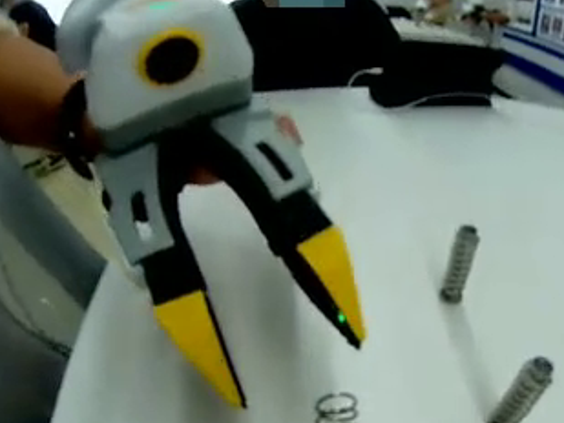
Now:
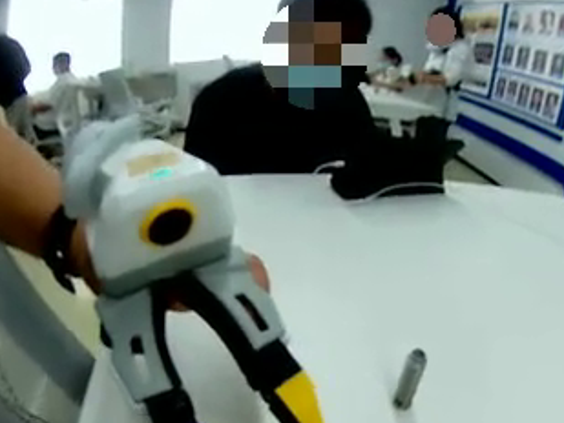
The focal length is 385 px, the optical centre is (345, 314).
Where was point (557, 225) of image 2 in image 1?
out of view
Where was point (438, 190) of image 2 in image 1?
[484, 102]
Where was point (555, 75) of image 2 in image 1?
out of view
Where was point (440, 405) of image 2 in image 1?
[494, 302]
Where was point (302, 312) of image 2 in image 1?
[342, 204]
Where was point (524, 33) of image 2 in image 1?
out of view
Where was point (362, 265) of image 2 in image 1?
[404, 164]
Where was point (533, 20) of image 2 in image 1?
out of view
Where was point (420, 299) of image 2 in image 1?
[469, 197]
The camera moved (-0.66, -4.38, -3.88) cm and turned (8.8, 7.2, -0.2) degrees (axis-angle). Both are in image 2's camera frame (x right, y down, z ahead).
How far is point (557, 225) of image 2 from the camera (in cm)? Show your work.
In image 1: out of view, so can't triangulate
Depth ≈ 68.7 cm
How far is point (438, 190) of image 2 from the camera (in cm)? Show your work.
In image 1: (484, 102)
Lens distortion: too large to triangulate
Depth ≈ 70.8 cm
